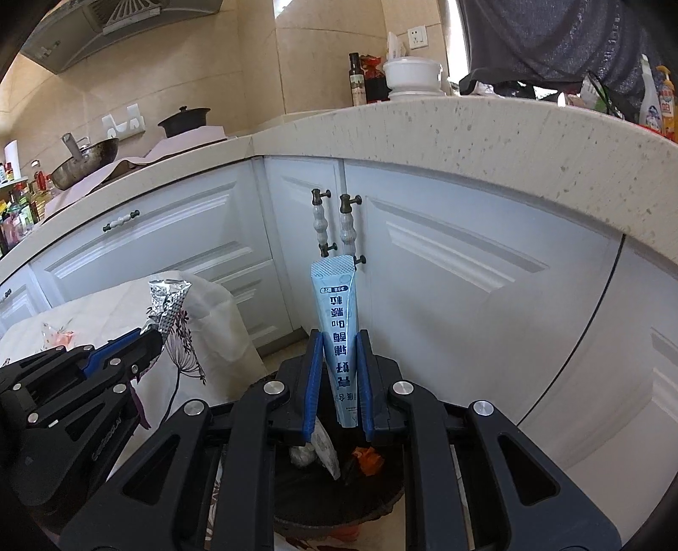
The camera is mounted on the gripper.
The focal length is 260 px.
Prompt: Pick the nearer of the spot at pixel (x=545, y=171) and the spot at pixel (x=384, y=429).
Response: spot at pixel (x=384, y=429)

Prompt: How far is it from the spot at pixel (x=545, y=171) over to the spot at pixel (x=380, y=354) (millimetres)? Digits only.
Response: 419

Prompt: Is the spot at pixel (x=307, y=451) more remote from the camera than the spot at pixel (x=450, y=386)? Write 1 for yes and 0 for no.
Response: 1

